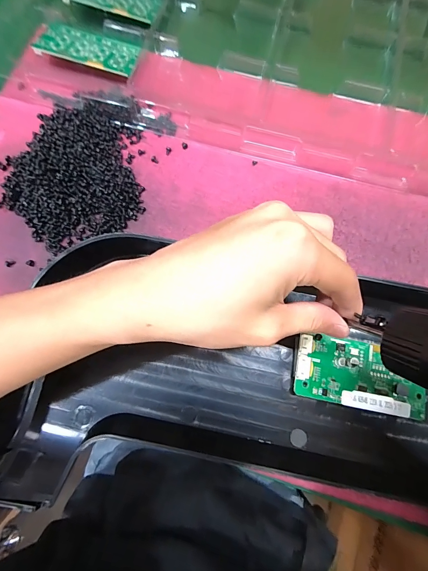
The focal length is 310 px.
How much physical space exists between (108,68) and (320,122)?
200 millimetres

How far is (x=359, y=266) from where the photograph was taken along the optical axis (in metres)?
0.258

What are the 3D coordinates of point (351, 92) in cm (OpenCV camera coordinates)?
(13.0, -18.4, 29.1)

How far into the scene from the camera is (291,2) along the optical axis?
336 millimetres

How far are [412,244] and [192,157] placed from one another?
20.8cm

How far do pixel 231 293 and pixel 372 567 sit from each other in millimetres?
760

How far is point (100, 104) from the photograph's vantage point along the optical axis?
0.928 ft

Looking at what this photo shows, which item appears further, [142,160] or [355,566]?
[355,566]

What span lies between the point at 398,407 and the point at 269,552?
226mm

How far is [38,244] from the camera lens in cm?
25.5

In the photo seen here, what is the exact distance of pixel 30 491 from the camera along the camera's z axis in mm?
204

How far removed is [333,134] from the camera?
0.280 m

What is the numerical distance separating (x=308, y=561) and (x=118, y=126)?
0.478 m

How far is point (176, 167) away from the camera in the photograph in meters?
0.276

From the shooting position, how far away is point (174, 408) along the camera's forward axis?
22.8 centimetres

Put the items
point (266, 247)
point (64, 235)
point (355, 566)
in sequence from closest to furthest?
point (266, 247)
point (64, 235)
point (355, 566)

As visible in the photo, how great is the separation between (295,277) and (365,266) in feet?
0.496

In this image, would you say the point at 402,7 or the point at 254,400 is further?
the point at 402,7

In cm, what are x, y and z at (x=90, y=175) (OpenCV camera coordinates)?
(-10.8, -9.6, 26.7)

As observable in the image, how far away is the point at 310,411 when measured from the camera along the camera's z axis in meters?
0.228

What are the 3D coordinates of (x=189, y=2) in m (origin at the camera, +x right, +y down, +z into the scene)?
(-0.026, -0.298, 0.323)

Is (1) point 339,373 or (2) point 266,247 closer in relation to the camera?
(2) point 266,247

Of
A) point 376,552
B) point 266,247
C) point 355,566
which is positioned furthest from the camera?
point 355,566
